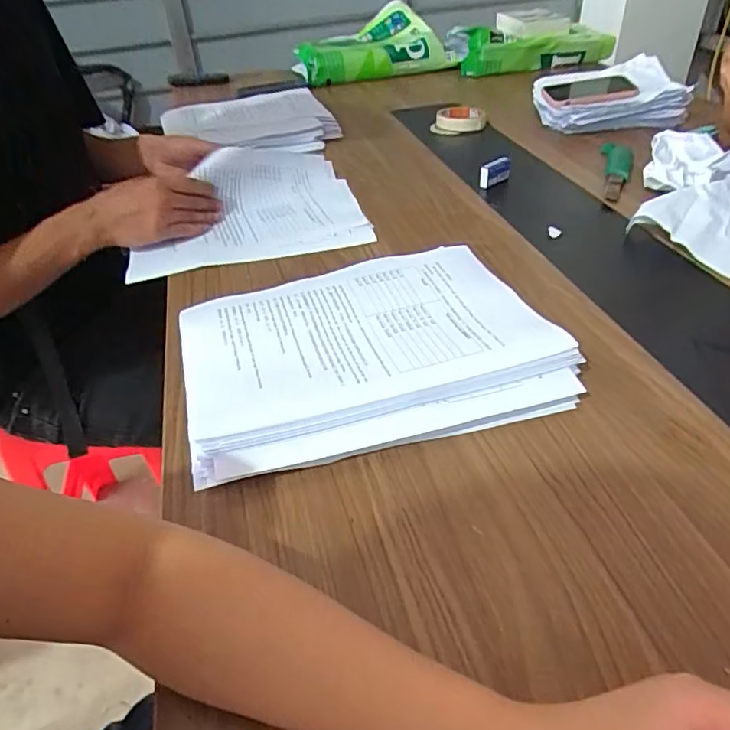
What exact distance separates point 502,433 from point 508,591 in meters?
0.131

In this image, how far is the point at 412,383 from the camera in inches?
17.28

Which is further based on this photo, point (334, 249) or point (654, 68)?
point (654, 68)

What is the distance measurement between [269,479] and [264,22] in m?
1.902

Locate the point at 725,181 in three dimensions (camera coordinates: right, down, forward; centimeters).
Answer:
(44.5, -22.6, 68.7)

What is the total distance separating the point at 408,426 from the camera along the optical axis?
43.1 cm

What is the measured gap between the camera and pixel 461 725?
242 mm

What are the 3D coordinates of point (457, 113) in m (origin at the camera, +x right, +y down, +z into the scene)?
(0.162, -0.442, 0.978)

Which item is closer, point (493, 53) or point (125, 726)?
point (125, 726)

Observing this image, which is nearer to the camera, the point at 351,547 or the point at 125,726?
the point at 351,547

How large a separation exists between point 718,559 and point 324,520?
0.816 feet

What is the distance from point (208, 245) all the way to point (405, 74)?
843 mm

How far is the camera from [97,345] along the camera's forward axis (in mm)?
753

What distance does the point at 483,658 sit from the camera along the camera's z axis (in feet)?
1.012

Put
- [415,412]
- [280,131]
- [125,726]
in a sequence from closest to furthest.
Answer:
[415,412]
[125,726]
[280,131]

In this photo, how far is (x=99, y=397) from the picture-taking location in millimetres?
773

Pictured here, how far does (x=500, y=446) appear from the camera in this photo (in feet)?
1.397

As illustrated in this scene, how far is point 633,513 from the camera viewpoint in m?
0.371

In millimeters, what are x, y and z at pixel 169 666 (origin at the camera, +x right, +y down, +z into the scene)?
(-98, 151, 279)

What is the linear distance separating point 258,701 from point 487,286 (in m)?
0.404

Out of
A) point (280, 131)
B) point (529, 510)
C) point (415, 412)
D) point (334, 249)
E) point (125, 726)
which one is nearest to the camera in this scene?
point (529, 510)

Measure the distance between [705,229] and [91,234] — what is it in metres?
0.721

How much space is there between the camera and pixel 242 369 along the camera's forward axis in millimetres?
475
